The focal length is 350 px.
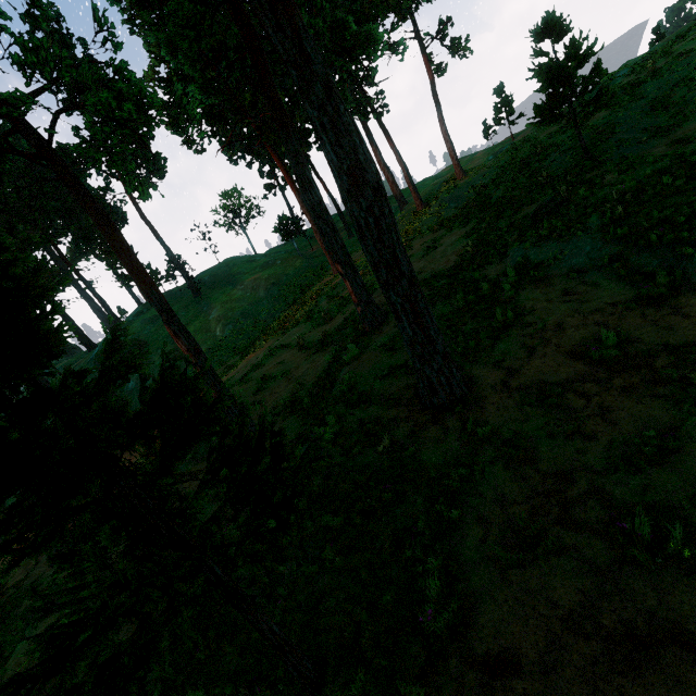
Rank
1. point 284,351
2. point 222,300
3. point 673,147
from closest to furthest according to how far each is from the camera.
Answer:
1. point 673,147
2. point 284,351
3. point 222,300

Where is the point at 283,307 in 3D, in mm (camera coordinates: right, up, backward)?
(-6618, 4171, -35594)

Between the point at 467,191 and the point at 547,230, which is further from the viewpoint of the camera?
the point at 467,191

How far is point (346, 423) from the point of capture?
819 centimetres

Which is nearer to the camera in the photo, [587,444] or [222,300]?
[587,444]

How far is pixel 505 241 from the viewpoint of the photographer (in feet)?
49.3

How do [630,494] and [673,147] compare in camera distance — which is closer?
[630,494]

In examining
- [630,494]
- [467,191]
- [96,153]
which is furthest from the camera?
[467,191]

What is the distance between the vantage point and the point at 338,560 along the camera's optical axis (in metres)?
5.45

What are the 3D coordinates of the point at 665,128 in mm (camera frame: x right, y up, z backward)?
(14048, 9711, -15422)

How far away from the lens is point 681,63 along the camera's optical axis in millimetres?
18078

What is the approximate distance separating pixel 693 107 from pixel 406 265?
745 inches

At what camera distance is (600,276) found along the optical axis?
9.20 m

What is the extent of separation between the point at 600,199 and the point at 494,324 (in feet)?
19.0

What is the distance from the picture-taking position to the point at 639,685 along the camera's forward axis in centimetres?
316

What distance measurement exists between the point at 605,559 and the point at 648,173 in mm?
11730

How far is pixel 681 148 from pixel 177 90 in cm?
1742

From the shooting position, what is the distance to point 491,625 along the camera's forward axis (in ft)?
13.6

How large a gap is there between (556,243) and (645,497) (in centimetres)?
928

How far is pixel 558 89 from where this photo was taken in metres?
15.1

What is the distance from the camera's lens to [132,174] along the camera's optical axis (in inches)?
361

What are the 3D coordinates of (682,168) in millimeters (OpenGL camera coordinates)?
(9662, 5200, -10055)

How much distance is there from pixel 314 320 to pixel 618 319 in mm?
18394
